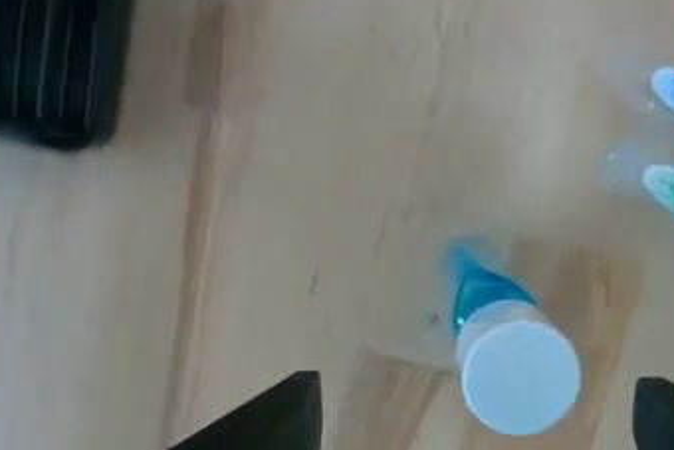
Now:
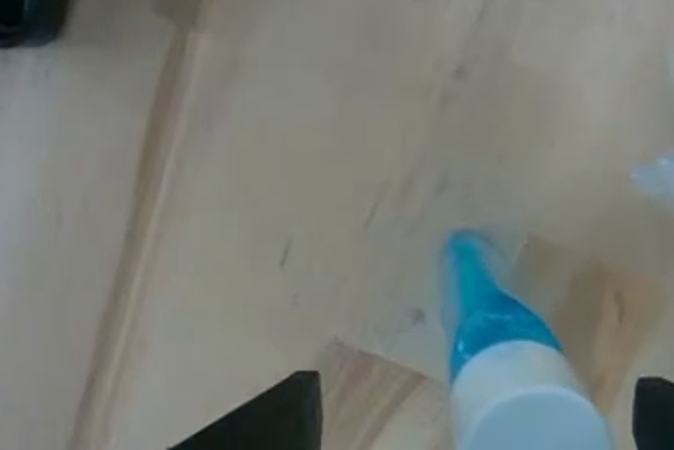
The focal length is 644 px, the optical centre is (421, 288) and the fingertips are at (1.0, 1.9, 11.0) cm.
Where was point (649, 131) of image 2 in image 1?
[598, 133]
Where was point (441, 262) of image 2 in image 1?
[444, 269]
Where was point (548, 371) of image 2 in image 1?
[522, 315]
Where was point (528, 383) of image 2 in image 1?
[504, 322]
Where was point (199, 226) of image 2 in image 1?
[240, 271]
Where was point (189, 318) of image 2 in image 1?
[242, 349]
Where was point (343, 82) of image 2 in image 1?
[341, 134]
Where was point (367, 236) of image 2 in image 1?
[380, 258]
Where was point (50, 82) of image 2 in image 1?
[111, 173]
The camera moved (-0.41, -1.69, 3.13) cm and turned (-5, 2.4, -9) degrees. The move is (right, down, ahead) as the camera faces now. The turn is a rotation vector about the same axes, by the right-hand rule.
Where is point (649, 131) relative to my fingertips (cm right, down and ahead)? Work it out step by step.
Match in image 1: (598, 133)
Lens distortion: small
Without the rotation = (598, 133) rotated by (5, -2.4, 9) degrees = (600, 103)
Disparity in x = 600 - 649 = -49 px
Pixels from centre = 600 - 421 = 179 px
Depth = (focal length * move right - pixels from centre * move ahead) / disparity = (644 * (-0.41) - 179 * 3.13) / (-49) = (-264.04 - 560.27) / (-49) = -824.31 / (-49) = 16.8 cm
Right of the camera = (x - centre x) * depth / focal length = (649 - 421) * 16.8 / 644 = 5.9 cm
Down from the camera = (y - centre y) * depth / focal length = (131 - 288) * 16.8 / 644 = -4.1 cm
From the fingertips = (right, down, depth) - fingertips = (5.9, -4.1, 16.8) - (1.0, 1.9, 11.0) = (4.9, -6.0, 5.8) cm
Between the fingers? no
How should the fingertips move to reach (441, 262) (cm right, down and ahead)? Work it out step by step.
Match in image 1: (444, 269)
Lens distortion: small
Without the rotation = (444, 269) rotated by (5, -2.4, 9) degrees = (424, 214)
Disparity in y = 214 - 262 = -48 px
Pixels from centre = 214 - 288 = -74 px
Depth = (focal length * move down - pixels from centre * move ahead) / disparity = (644 * (-1.69) - (-74) * 3.13) / (-48) = (-1088.36 - (-231.62)) / (-48) = -856.74 / (-48) = 17.8 cm
Right of the camera = (x - centre x) * depth / focal length = (441 - 421) * 17.8 / 644 = 0.6 cm
Down from the camera = (y - centre y) * depth / focal length = (262 - 288) * 17.8 / 644 = -0.7 cm
From the fingertips = (right, down, depth) - fingertips = (0.6, -0.7, 17.8) - (1.0, 1.9, 11.0) = (-0.4, -2.6, 6.8) cm
Between the fingers? no
